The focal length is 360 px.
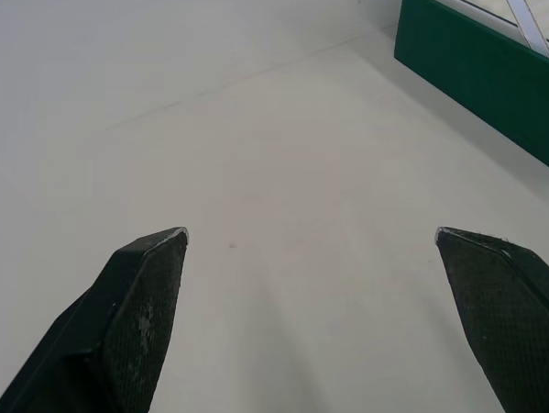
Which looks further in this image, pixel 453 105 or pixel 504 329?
pixel 453 105

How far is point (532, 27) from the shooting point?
0.202m

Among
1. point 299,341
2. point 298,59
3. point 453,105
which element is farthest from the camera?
point 298,59

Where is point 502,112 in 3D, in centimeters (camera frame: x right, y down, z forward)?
(15.1, -6.2, 23.2)

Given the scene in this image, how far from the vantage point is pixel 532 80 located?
20.8 cm

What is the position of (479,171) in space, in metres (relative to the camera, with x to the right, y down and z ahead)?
(0.130, -0.022, 0.223)

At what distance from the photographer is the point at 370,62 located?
0.304 meters

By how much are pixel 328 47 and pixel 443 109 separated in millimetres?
123

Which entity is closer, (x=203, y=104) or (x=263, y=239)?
(x=263, y=239)

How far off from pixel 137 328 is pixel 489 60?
258 millimetres

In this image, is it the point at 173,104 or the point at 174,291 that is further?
the point at 173,104

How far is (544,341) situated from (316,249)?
14.4 centimetres

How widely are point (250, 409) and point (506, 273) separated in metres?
0.125

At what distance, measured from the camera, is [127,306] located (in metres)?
0.063

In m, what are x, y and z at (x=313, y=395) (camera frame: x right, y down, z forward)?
(0.017, 0.082, 0.156)

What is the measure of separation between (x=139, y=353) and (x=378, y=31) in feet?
1.139

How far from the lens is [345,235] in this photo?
0.205m

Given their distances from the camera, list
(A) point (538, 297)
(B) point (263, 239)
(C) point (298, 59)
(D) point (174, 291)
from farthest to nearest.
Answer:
(C) point (298, 59) > (B) point (263, 239) > (D) point (174, 291) > (A) point (538, 297)

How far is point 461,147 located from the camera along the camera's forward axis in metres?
0.237

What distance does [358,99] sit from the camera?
0.278 metres

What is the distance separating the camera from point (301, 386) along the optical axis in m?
0.159

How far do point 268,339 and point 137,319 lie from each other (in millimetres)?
118

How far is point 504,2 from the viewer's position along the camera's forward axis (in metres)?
0.236
